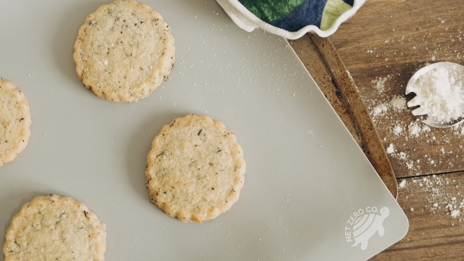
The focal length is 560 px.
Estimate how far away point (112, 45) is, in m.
0.329
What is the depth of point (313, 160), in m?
0.336
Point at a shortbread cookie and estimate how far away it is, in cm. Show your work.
Pixel: (195, 168)
Edges: (190, 220), (199, 116)
Span in pixels = √((199 - 190)² + (220 - 116)²) = 104 px
True span ≈ 6.2 cm
Distance = focal length · true span / span in pixels = 560 · 6.2 / 104 = 33.4 cm
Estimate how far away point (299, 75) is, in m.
0.334
